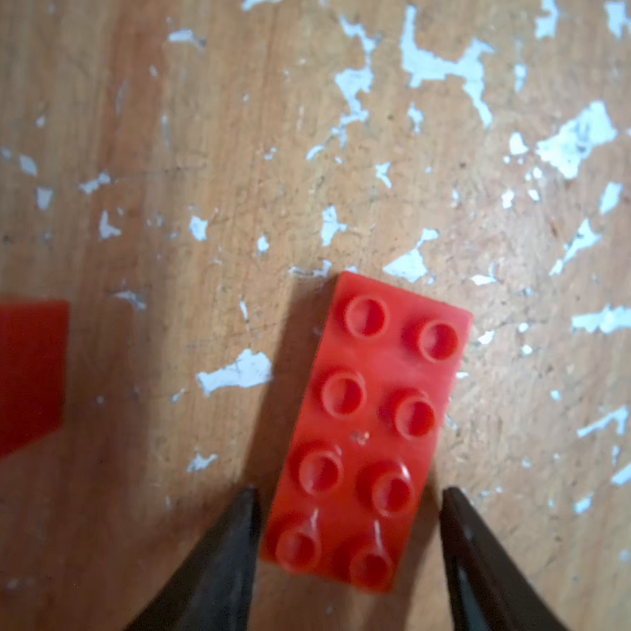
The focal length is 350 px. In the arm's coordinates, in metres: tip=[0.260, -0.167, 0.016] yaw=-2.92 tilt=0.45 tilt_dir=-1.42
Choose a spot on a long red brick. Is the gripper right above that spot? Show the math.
Long red brick: at (367, 431)
Going straight down, the gripper lands at: (347, 505)
Offset right in the picture ≈ 0.004 m
Offset up in the picture ≈ 0.023 m
Picture right, in the arm's axes = (cos(yaw), sin(yaw)) = (cos(-2.92), sin(-2.92)) = (-0.976, -0.220)
Picture up, in the arm's axes = (-sin(yaw), cos(yaw)) = (0.220, -0.976)
Move = offset right · picture right + offset up · picture up = 0.004 · (-0.976, -0.220) + 0.023 · (0.220, -0.976) = (0.001, -0.023) m
New position = tip + move = (0.260, -0.167) + (0.001, -0.023) = (0.261, -0.190) m
Distance to move = √(0.001² + (-0.023)²) = 0.023 m
Lined up (within 0.02 m)? 0.023 ≥ 0.02, so no
